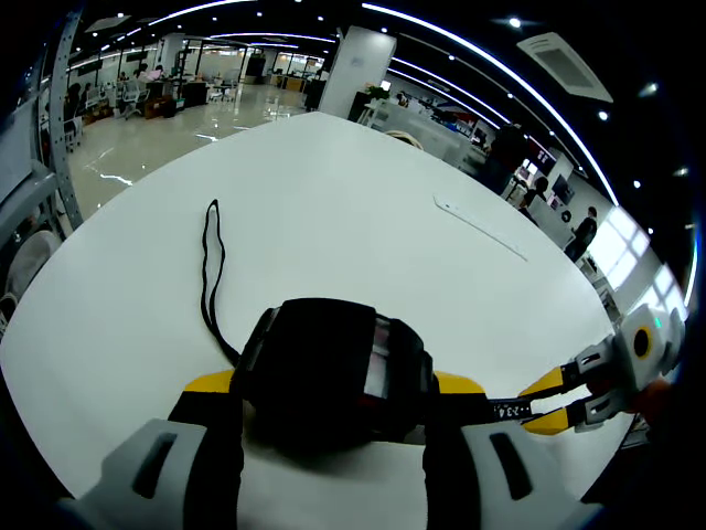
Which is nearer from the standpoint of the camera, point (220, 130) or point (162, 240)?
point (162, 240)

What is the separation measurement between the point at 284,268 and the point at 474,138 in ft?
20.061

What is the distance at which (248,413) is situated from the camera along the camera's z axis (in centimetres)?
11.1

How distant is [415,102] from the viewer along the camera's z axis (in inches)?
170.48

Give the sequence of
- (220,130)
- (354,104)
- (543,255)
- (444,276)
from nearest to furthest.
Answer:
(444,276) < (543,255) < (220,130) < (354,104)

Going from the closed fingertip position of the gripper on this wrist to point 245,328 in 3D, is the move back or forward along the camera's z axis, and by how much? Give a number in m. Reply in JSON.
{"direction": "forward", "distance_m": 0.033}

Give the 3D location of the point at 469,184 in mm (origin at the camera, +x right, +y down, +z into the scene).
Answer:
(471, -321, 744)

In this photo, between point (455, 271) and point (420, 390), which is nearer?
point (420, 390)

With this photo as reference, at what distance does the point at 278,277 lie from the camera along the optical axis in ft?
0.618

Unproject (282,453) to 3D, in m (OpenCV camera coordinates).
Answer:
(-0.035, 0.106, 0.101)

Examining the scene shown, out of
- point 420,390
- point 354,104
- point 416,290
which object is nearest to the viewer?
point 420,390

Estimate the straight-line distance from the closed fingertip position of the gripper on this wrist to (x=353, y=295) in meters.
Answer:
0.093

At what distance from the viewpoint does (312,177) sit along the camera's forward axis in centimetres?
33.5

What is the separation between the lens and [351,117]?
407.1cm

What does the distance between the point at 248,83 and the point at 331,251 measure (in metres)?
7.142

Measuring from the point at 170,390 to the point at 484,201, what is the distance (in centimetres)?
85.9

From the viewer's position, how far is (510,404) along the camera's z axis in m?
0.125

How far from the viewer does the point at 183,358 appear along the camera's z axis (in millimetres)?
117

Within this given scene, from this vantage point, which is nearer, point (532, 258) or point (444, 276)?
point (444, 276)

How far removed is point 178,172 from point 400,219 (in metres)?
0.333

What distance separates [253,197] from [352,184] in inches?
6.65

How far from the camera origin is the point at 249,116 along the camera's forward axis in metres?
3.053

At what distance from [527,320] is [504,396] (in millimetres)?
167

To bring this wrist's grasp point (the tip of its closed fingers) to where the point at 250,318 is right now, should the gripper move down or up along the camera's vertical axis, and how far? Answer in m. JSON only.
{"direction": "up", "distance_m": 0.024}

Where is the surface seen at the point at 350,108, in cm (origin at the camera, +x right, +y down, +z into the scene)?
(14.1, -357.4, 427.2)

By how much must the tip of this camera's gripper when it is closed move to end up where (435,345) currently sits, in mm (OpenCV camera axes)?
(78, 8, 75)

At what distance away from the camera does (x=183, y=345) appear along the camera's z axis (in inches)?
4.82
